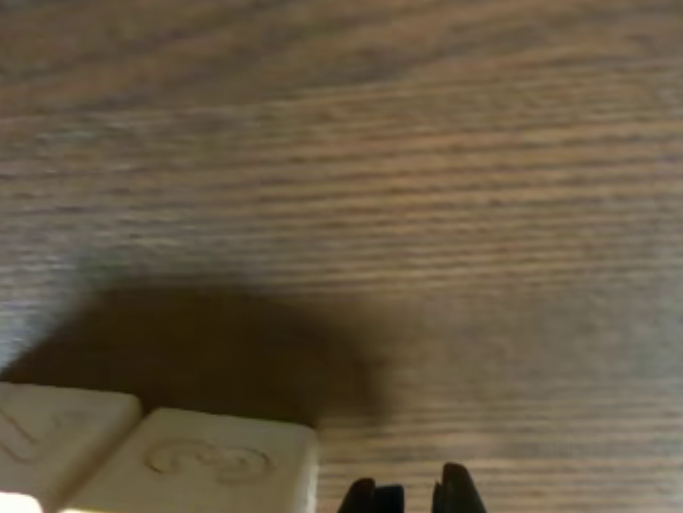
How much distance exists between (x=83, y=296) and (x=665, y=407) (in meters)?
0.098

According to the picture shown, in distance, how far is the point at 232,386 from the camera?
0.378 feet

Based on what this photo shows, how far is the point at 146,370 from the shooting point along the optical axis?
0.117 meters

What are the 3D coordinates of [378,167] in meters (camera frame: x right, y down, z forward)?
(0.006, -0.014, 0.102)

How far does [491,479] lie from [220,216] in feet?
0.207

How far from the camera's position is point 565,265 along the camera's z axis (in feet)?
0.329

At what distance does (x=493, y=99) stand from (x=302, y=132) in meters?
0.029

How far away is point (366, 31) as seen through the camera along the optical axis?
0.098 meters

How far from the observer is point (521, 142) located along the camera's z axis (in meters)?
0.097

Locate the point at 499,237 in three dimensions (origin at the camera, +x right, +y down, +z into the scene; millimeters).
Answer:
(24, -3, 101)

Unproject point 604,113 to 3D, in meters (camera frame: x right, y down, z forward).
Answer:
(0.038, -0.021, 0.094)

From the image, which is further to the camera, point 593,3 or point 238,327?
point 238,327

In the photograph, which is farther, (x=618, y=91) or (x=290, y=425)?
(x=290, y=425)

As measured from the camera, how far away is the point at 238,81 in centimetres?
10.3

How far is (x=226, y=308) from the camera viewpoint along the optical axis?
0.112 m

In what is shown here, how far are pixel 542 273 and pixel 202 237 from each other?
0.054 meters

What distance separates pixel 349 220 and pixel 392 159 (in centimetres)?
1.2

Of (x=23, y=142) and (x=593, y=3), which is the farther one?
(x=23, y=142)

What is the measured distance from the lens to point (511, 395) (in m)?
0.107

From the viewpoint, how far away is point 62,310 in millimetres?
117

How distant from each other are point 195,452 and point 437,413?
39 millimetres
